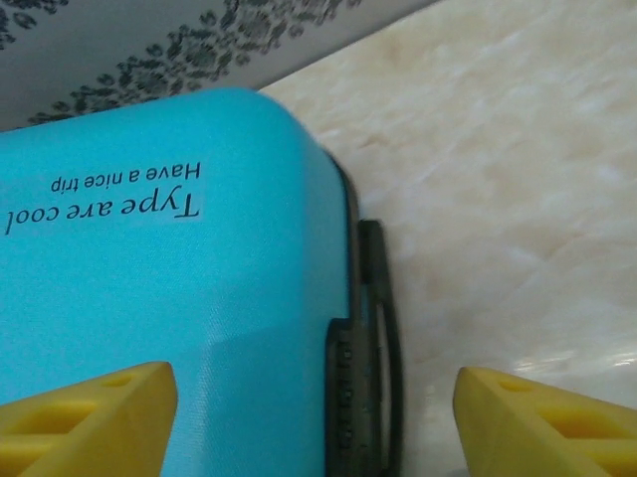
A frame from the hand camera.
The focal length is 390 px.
In the depth comparison of the black side handle at pixel x=395, y=353 and the point at x=417, y=64, the closer one is the black side handle at pixel x=395, y=353.
Taking the point at x=181, y=288 as the reference, the point at x=223, y=51 is farther away by 22.8 centimetres.
The estimated depth of the point at x=285, y=179 from the camera is 16.3 centimetres.
Along the optical axis, the point at x=596, y=48 lies beyond the point at x=335, y=410 by 14.1 centimetres.
The camera sees the point at x=593, y=173 at a depth of 29.2 centimetres.
The point at x=596, y=48 and the black side handle at pixel x=395, y=353 are 29.1 centimetres apart.
